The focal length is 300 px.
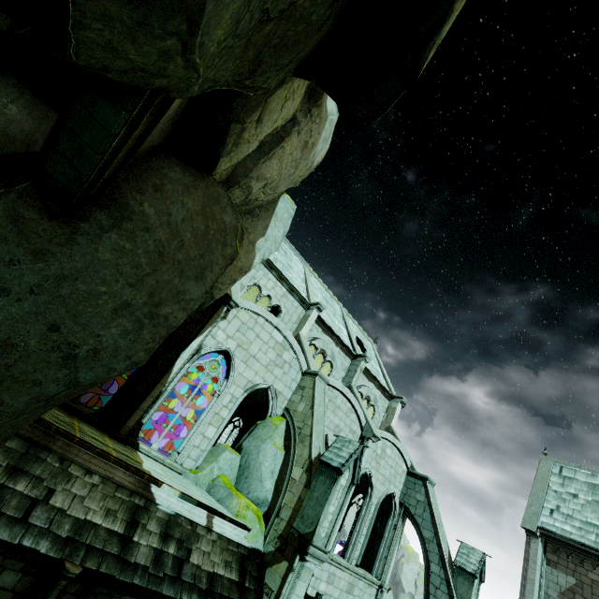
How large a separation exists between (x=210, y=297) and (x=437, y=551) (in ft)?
62.2

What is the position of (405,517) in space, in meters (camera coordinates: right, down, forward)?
(6.69, 13.70, 18.86)

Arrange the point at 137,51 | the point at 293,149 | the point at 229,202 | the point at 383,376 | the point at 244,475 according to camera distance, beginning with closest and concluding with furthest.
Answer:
the point at 137,51 → the point at 229,202 → the point at 293,149 → the point at 244,475 → the point at 383,376

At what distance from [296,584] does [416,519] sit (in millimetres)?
12720

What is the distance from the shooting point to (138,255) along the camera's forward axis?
474cm

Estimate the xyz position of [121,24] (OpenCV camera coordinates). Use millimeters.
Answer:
(-1130, -1740, 1897)

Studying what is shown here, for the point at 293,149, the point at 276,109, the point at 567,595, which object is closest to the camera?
the point at 276,109

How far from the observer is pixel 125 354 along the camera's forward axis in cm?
526

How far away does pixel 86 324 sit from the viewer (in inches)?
182

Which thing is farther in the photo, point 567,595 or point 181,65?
point 567,595

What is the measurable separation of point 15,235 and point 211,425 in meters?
10.6

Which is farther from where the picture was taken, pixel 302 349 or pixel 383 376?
pixel 383 376

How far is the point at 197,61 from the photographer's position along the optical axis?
2404 mm

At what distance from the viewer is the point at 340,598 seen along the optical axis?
50.5ft

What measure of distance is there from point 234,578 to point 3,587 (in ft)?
18.4

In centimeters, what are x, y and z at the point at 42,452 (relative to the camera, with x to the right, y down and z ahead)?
(-590, 351, 688)

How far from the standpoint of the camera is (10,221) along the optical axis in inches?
137

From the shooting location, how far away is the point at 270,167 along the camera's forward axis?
25.8ft

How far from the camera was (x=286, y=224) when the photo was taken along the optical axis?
10914 millimetres

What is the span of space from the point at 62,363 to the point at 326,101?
972 centimetres

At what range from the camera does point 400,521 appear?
61.4 feet

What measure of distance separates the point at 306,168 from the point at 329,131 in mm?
1461
